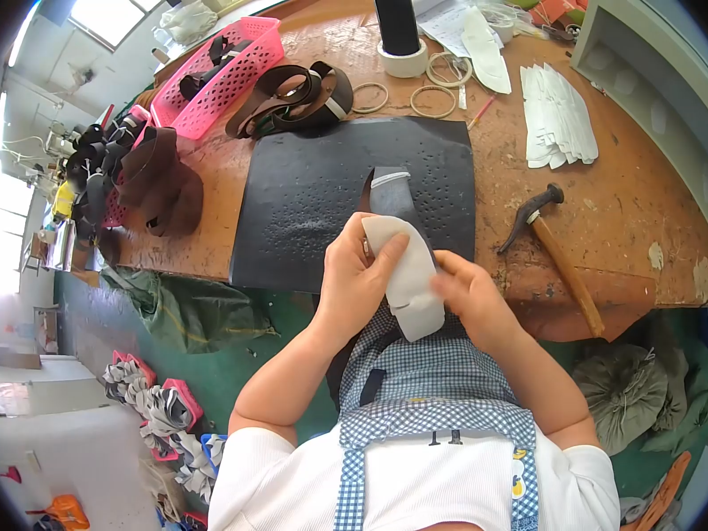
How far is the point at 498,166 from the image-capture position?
37.7 centimetres

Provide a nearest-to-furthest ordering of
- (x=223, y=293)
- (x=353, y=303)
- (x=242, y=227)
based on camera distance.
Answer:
(x=353, y=303) < (x=242, y=227) < (x=223, y=293)

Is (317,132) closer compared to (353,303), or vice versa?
(353,303)

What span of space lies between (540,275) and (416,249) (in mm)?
224

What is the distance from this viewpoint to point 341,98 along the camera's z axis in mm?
434

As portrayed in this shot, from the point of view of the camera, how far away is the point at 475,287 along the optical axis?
0.846 feet

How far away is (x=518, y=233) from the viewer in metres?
0.35

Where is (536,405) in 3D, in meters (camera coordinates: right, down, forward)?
(0.229, 0.175, 0.250)

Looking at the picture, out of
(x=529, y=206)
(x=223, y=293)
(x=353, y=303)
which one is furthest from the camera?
(x=223, y=293)

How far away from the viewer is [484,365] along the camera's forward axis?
14.02 inches

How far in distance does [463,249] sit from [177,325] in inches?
35.35

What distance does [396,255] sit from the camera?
26.0 cm

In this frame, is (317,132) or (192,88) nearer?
(317,132)

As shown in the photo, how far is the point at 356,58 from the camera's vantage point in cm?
49.4

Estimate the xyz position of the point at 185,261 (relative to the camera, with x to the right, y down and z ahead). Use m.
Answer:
(-0.386, -0.011, 0.539)

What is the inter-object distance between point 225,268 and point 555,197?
0.59m

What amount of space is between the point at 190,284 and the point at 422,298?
102.6 cm

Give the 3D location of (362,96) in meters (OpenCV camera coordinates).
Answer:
(0.015, -0.338, 0.468)

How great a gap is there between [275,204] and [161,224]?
28.7 centimetres

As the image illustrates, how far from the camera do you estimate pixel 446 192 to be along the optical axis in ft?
1.23

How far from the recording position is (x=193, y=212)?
52.0 cm

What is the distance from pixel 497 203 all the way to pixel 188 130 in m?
0.73

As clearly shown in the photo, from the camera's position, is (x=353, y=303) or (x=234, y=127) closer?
(x=353, y=303)
